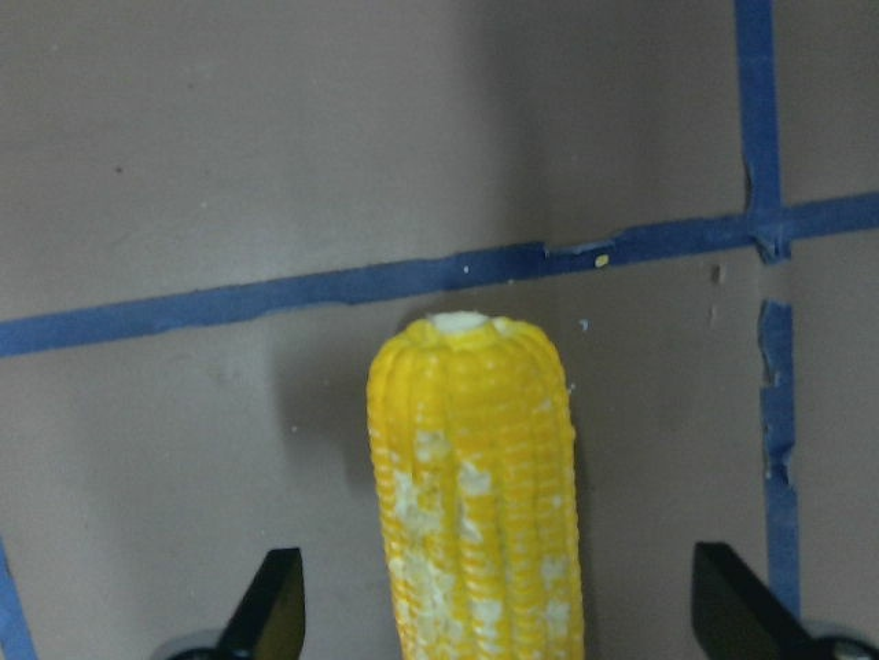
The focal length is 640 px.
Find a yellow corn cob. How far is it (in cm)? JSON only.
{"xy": [471, 432], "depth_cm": 13.5}
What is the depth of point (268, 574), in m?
0.13
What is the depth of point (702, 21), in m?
0.17
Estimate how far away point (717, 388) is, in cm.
18.6
